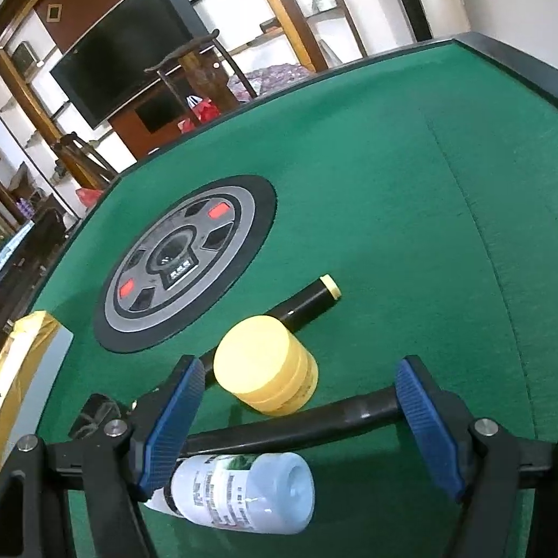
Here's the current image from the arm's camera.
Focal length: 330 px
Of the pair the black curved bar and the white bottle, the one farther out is the black curved bar.
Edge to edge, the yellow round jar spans 4.9 cm.
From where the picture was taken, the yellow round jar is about 13.3 cm away.
